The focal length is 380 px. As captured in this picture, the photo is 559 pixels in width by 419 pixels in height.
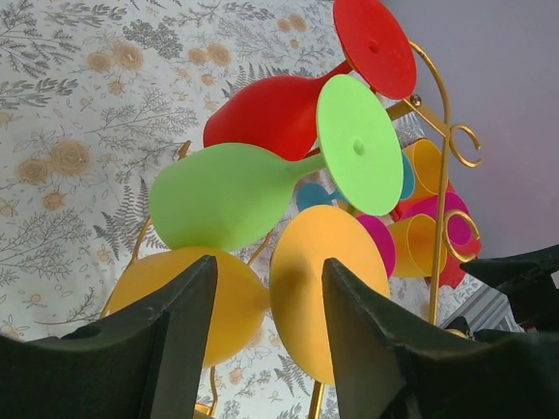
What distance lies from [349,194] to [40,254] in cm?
36.6

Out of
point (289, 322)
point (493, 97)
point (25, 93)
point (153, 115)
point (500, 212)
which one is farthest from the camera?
point (500, 212)

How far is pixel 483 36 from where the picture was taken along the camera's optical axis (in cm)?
77.9

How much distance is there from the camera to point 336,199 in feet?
2.175

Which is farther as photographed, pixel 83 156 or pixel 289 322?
pixel 83 156

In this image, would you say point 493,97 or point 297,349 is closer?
point 297,349

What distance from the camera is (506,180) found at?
2.698 feet

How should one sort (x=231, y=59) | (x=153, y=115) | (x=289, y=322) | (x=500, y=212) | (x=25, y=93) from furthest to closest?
(x=500, y=212)
(x=231, y=59)
(x=153, y=115)
(x=25, y=93)
(x=289, y=322)

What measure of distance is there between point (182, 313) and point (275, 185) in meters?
0.148

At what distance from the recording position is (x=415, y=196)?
0.553m

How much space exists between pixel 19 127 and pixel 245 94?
0.290 meters

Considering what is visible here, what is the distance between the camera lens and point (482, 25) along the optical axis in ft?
2.541

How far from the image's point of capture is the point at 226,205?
9.38 inches

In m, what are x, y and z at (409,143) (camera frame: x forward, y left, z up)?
(0.839, -0.290, 0.147)

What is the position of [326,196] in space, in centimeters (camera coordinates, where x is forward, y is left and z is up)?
(63.6, -8.0, 2.2)

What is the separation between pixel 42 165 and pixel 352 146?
1.247ft

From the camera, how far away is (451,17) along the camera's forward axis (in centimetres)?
81.4

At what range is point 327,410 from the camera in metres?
0.542

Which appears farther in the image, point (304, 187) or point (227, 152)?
point (304, 187)

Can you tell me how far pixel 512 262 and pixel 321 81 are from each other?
0.943ft

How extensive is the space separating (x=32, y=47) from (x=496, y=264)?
0.589 m

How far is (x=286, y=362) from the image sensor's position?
524 millimetres

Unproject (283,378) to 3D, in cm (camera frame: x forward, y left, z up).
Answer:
(51.5, -0.5, -23.5)
